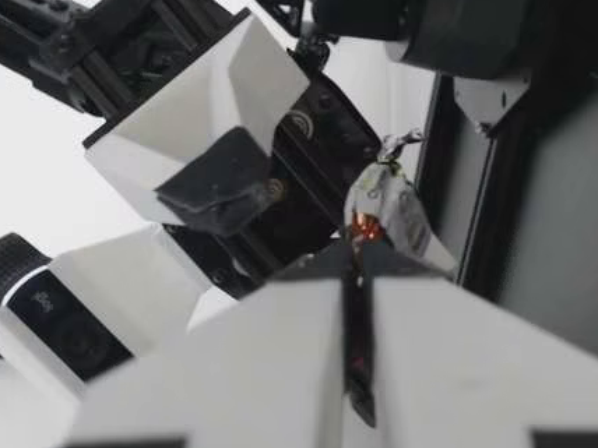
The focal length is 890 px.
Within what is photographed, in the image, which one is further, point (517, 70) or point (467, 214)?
point (467, 214)

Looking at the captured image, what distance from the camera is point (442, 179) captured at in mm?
815

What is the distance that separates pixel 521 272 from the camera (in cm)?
62.2

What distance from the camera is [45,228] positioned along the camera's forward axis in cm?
110.7

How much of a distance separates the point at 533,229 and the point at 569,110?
3.59 inches

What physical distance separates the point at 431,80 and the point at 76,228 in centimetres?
49.0

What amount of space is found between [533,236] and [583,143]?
0.092 metres

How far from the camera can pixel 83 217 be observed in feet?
3.612

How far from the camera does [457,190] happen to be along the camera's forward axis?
77.0 cm

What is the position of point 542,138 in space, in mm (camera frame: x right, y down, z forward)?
(167, -58, 600)

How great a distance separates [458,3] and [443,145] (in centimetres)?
25.5

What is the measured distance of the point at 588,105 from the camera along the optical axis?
535 mm

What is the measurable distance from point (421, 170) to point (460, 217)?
3.57 inches

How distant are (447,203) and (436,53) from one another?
22.4 cm

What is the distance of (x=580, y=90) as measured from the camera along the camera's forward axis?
1.796 ft

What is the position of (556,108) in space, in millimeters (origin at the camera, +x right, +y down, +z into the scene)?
(171, -77, 581)

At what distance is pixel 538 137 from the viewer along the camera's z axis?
0.605 metres

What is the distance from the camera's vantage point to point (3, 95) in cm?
108.2

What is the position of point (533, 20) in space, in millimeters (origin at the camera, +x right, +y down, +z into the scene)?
(152, -133, 570)
